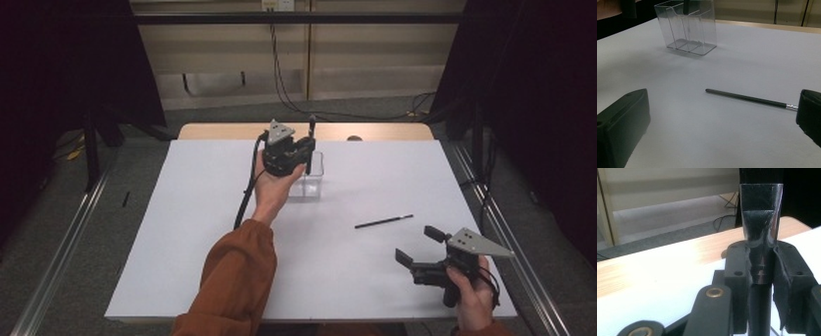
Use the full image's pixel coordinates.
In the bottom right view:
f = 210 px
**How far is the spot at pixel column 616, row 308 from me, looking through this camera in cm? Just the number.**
26.8

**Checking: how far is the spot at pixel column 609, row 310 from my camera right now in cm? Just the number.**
26.5

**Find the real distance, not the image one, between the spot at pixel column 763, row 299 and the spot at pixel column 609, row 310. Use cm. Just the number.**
22.5

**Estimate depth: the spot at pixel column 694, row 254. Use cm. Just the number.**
39.4

